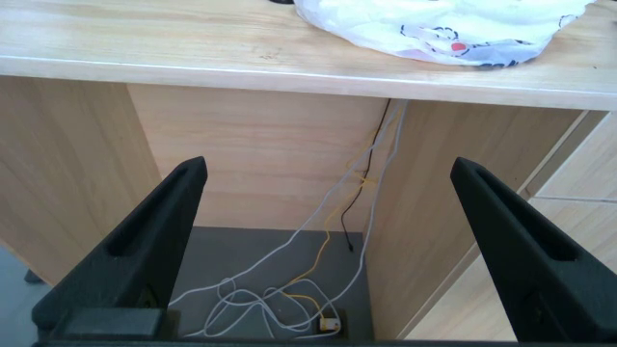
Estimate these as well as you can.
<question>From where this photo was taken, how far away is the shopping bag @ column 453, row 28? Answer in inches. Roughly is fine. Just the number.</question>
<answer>11</answer>
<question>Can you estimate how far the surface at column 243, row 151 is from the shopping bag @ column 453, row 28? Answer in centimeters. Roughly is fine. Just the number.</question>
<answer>75</answer>
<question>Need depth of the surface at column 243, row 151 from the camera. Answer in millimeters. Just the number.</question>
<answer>961</answer>
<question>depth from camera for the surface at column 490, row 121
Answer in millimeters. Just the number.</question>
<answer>472</answer>
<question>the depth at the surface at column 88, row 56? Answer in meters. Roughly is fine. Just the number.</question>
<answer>0.28</answer>
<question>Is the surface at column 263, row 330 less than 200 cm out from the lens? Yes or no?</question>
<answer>yes</answer>
